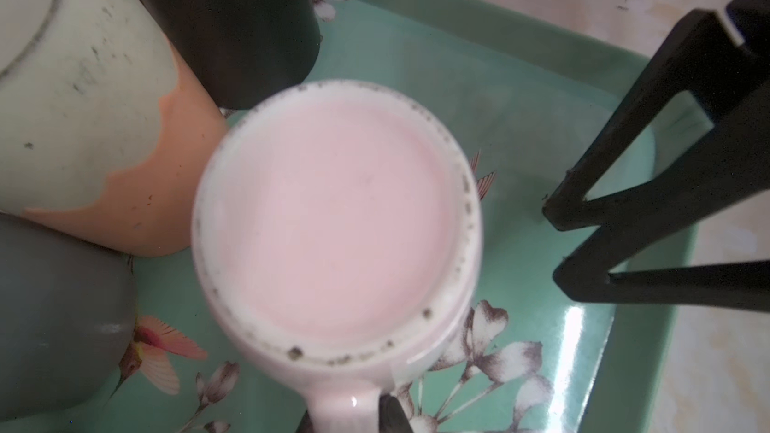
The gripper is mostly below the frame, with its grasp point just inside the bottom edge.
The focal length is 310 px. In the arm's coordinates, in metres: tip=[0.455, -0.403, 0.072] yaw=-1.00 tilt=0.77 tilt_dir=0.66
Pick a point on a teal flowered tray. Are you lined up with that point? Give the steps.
Teal flowered tray: at (524, 99)
Spot straight below the gripper: (349, 419)
Offset right in the picture ≈ 0.096 m
Offset up in the picture ≈ 0.146 m
Picture right, in the arm's axes = (cos(yaw), sin(yaw)) = (cos(-1.00), sin(-1.00)) = (0.540, -0.841)
Picture up, in the arm's axes = (-sin(yaw), cos(yaw)) = (0.841, 0.540)
Move = offset right × picture right + offset up × picture up = 0.096 × (0.540, -0.841) + 0.146 × (0.841, 0.540) = (0.175, -0.002) m
New position = tip + move = (0.455, -0.403) + (0.175, -0.002) = (0.630, -0.405) m
Length of the move = √(0.175² + (-0.002)²) = 0.175 m
Lined up (within 0.02 m)? 0.175 ≥ 0.02, so no
